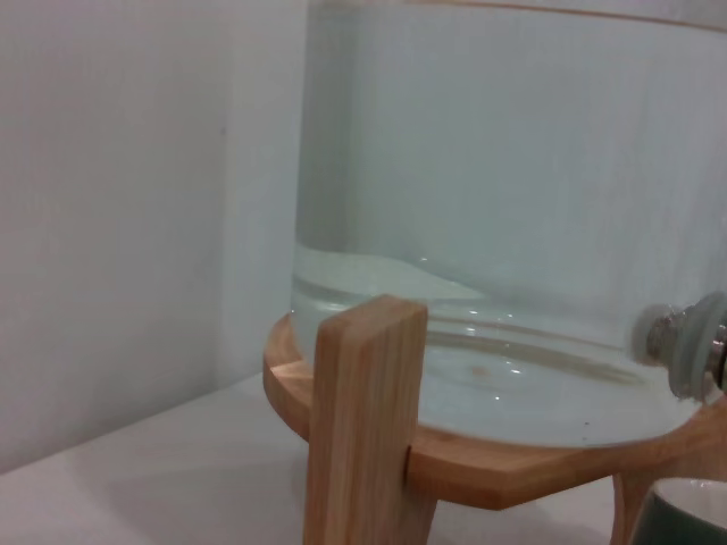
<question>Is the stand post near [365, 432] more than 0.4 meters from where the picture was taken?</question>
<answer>No</answer>
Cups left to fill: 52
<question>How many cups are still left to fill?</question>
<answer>52 cups</answer>
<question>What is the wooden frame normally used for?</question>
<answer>Holding a container up off the surface</answer>
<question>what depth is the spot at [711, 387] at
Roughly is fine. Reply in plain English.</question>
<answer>Its depth is about 0.20 meters.</answer>
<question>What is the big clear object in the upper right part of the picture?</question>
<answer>It is a clear container, like a drink dispenser, with some liquid in it.</answer>
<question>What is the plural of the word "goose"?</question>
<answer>Geese</answer>
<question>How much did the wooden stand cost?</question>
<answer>I can't tell its price from the photo.</answer>
